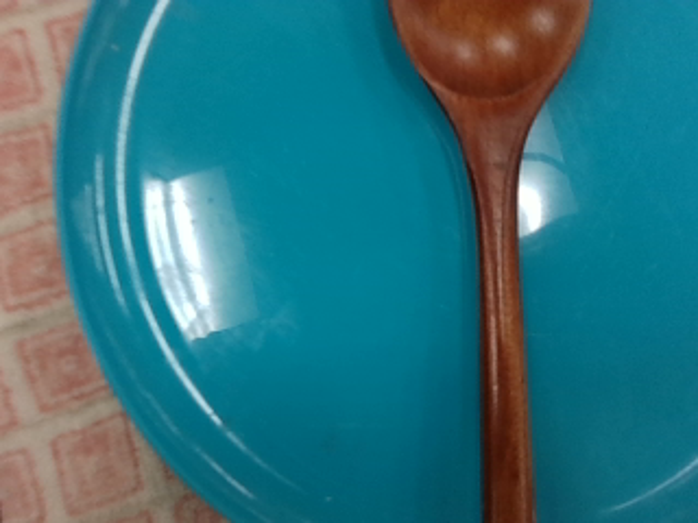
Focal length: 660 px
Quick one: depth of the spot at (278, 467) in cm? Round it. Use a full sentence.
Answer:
The distance from the camera to the spot at (278, 467) is 14 cm.
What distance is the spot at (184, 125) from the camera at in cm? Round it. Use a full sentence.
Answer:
The spot at (184, 125) is at a depth of 14 cm.
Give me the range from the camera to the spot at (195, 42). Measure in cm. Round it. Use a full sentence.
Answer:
In camera coordinates, the spot at (195, 42) has a depth of 15 cm.
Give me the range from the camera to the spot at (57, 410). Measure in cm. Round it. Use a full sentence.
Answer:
Looking through the camera, the spot at (57, 410) is about 15 cm away.
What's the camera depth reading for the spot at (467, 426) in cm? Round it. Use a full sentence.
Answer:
From the viewpoint of this photo, the spot at (467, 426) is 14 cm away.
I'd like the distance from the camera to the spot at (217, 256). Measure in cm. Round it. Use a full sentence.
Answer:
Seen from the camera, the spot at (217, 256) lies at a depth of 14 cm.
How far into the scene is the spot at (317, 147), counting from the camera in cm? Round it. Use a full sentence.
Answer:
From the viewpoint of this photo, the spot at (317, 147) is 14 cm away.
